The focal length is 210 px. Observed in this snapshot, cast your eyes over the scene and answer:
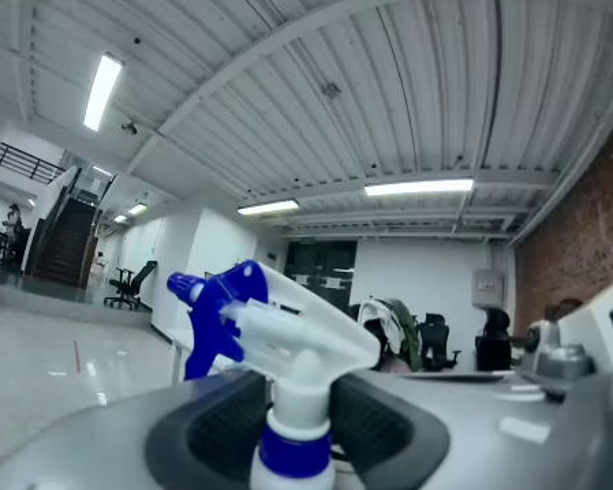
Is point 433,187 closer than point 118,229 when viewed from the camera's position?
Yes

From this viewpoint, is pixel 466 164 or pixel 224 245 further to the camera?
pixel 224 245

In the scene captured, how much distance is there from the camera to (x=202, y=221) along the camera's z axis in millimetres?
2952

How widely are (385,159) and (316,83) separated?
113.5 cm

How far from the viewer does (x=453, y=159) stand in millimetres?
1928

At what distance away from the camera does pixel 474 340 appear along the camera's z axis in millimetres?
2581

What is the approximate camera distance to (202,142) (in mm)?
2198

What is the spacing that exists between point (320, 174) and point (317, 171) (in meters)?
0.070

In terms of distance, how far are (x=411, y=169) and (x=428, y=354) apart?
2.430 metres

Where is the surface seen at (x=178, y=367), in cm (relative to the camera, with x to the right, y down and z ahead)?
(-76.6, 73.1, 97.4)

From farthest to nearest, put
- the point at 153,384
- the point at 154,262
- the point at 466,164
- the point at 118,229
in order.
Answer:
1. the point at 118,229
2. the point at 154,262
3. the point at 466,164
4. the point at 153,384

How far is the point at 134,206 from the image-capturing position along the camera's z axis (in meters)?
3.406

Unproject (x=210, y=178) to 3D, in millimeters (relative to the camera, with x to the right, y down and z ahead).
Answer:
(-1411, -1027, 2859)

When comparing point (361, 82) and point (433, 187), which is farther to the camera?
point (433, 187)

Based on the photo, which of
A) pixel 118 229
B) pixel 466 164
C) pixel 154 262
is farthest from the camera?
pixel 118 229

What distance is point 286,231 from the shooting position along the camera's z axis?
4460 mm

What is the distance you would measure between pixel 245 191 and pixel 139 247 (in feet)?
8.716

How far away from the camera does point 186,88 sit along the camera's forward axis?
1454 millimetres

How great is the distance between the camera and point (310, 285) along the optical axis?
4.240 meters

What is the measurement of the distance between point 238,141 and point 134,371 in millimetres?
2766

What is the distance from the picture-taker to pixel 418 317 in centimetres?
312.9

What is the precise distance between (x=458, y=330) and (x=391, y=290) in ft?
4.307

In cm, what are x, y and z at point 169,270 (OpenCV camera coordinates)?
(-218.3, 38.6, 288.8)
